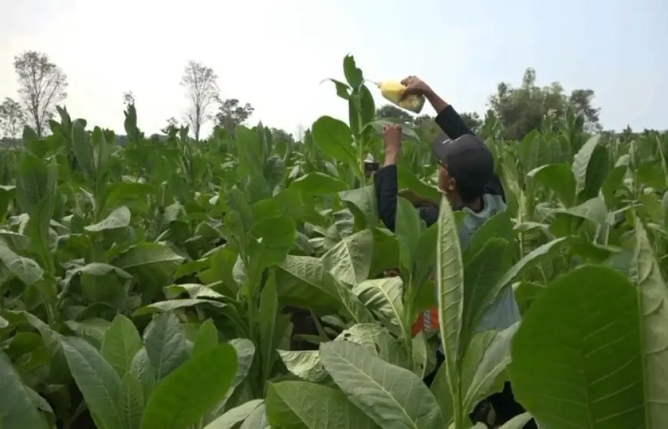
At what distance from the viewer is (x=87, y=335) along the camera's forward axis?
6.60 feet

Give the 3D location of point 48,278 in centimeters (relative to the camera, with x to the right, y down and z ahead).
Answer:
(-90, 20, 211)

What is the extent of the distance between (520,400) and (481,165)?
2089mm

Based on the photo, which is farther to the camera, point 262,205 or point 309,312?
point 309,312

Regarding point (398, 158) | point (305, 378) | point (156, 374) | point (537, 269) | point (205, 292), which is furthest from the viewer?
point (398, 158)

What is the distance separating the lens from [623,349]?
570mm

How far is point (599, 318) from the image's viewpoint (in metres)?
0.55

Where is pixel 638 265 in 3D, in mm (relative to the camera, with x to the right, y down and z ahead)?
(246, 42, 542)

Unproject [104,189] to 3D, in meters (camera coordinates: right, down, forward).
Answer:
(-0.95, -0.10, 2.78)

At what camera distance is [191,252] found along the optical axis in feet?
10.7

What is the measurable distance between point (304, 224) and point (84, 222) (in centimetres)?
96

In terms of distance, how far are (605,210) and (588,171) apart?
0.30 m

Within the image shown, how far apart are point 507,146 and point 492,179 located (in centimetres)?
377

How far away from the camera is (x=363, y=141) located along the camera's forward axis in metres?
2.76

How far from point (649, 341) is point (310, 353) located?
109 cm

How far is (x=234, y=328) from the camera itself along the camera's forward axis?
2092mm

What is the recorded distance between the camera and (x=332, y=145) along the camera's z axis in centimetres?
271

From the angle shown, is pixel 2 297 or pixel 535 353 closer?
pixel 535 353

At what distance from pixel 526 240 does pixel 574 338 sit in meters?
2.34

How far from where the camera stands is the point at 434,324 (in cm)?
232

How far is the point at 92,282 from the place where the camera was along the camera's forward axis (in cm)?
234

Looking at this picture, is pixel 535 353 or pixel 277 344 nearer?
pixel 535 353

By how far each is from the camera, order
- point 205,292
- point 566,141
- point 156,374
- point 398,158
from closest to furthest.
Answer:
point 156,374
point 205,292
point 398,158
point 566,141
